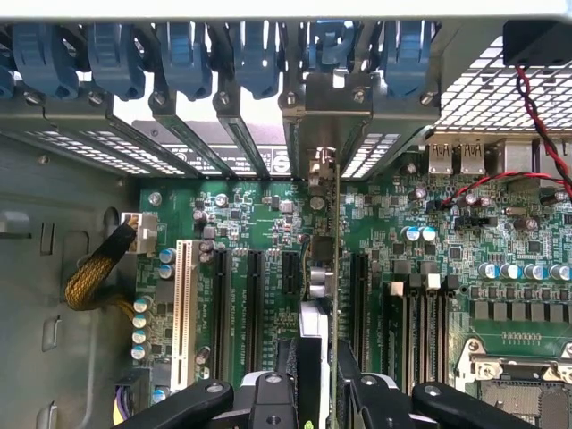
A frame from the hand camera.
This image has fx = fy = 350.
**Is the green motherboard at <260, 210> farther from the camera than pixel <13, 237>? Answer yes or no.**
Yes.

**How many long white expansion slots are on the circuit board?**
There is one long white expansion slot.

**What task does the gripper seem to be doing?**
Inserting or removing an expansion card

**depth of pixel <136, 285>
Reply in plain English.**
Close to 218 mm.

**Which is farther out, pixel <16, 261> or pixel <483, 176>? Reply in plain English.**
Pixel <483, 176> is the farther one.

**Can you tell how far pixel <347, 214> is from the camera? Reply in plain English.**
It's about 215 mm away.

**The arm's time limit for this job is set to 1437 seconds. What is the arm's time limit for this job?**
The time limit is 1437 seconds.

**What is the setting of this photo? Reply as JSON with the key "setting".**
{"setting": "inside an open metal computer case"}

